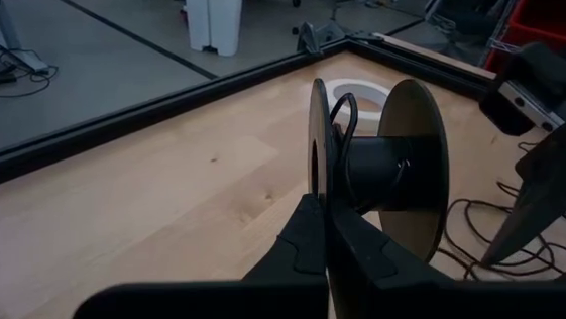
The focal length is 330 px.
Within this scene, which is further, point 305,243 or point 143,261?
point 143,261

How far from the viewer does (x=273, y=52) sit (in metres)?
2.739

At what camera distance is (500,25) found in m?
1.550

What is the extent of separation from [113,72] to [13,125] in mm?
709

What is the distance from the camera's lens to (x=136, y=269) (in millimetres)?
227

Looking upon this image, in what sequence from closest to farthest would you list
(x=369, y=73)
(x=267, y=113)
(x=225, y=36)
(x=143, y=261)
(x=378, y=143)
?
(x=378, y=143) < (x=143, y=261) < (x=267, y=113) < (x=369, y=73) < (x=225, y=36)

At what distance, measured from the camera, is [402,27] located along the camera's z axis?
3.354 meters

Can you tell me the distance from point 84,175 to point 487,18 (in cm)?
293.1

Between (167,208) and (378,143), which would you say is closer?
(378,143)

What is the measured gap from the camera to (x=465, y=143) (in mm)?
405

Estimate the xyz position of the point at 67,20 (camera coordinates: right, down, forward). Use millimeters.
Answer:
(-1806, -1162, 2774)

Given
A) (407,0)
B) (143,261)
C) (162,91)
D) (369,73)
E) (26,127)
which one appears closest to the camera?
(143,261)

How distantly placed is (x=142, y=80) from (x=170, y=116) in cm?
195.4

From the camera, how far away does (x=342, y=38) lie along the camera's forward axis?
62.3cm

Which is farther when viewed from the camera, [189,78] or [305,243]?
[189,78]

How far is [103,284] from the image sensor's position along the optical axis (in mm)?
217

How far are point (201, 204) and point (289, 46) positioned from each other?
9.219ft

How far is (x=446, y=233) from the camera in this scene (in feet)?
0.924

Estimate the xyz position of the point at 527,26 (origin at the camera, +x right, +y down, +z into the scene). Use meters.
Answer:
(1.129, -0.613, 1.446)

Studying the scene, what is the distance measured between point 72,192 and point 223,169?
0.126m

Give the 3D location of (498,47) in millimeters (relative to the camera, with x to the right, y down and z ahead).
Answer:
(1047, -540, 1526)

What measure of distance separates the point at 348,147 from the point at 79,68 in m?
2.493

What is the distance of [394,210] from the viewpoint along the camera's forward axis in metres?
0.126
